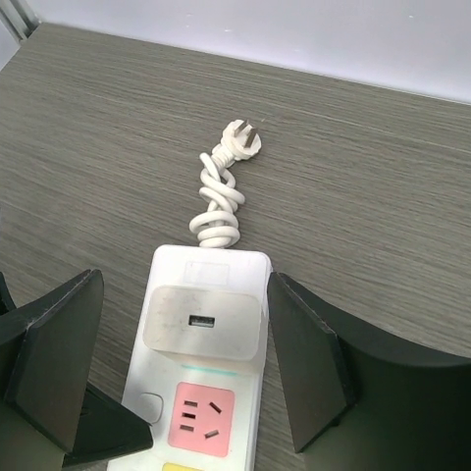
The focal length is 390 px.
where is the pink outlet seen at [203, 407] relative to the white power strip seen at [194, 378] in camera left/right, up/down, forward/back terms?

0.5 cm to the right / 1.4 cm down / 0.7 cm back

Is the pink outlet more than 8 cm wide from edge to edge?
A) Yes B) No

B

